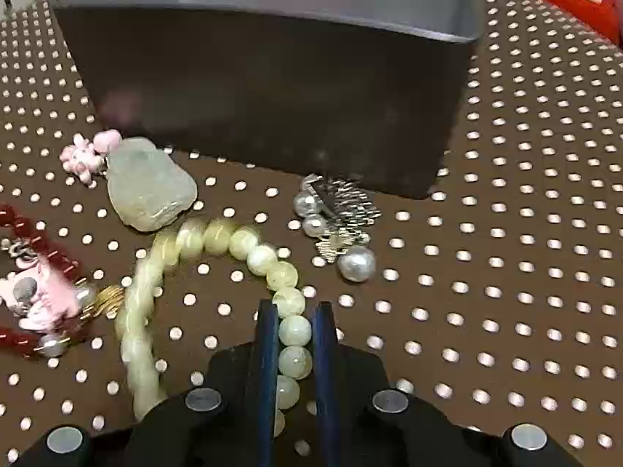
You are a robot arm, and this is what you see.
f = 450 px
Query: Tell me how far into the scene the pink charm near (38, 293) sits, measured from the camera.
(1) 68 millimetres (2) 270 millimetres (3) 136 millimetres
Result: 3
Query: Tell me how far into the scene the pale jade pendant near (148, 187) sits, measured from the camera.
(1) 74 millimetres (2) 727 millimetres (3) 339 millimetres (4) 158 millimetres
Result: 4
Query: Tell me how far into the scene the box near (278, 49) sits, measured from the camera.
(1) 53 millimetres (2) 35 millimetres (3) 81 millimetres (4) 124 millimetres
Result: 4
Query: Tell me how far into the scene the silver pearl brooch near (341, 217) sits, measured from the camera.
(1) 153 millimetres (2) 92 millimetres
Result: 1
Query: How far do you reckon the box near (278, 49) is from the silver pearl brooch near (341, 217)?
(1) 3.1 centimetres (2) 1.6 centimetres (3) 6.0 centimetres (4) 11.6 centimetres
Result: 3
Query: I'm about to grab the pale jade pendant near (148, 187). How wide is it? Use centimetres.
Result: 2.9 centimetres
